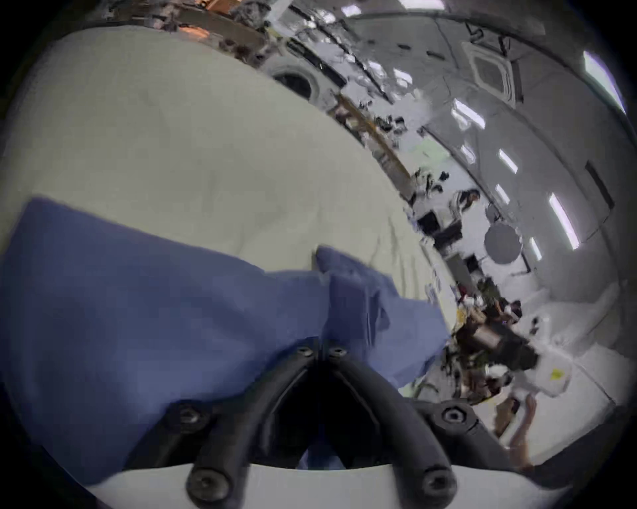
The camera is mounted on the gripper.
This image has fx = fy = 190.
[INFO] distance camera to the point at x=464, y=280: 109.1 inches
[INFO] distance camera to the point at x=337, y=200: 12.0 inches
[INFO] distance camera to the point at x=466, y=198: 89.5 inches
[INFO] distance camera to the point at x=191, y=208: 4.4 inches
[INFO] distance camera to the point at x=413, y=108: 184.1 inches
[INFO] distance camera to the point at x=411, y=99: 179.6 inches
